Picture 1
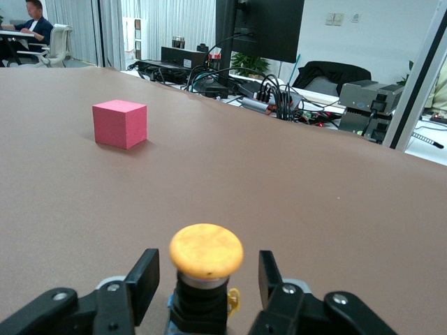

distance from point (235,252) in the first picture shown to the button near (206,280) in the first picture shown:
19 millimeters
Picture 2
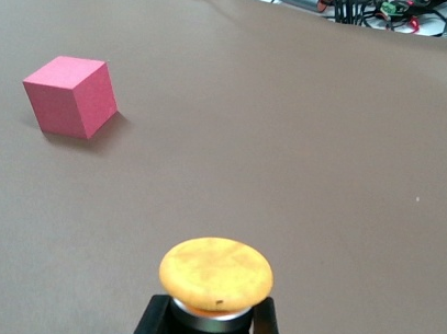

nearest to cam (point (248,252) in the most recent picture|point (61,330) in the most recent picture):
point (248,252) in the most recent picture
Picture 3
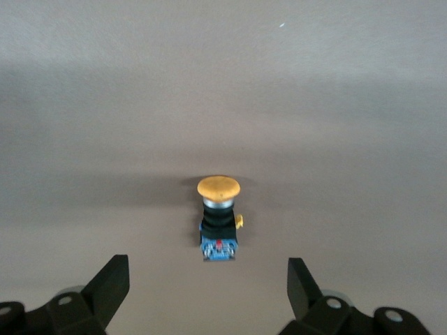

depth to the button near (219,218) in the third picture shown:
248 millimeters
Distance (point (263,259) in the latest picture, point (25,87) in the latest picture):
279 millimeters
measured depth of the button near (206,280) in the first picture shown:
127 millimeters
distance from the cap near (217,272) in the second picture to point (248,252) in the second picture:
16 millimeters
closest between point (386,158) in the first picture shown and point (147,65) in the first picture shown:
point (386,158) in the first picture shown
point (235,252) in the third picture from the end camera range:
135 millimeters
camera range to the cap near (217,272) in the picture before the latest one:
143 millimeters
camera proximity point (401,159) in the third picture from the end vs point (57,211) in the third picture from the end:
point (57,211) in the third picture from the end
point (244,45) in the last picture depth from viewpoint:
225 millimeters
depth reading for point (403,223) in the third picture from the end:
320 millimeters
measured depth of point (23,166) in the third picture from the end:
340 millimeters
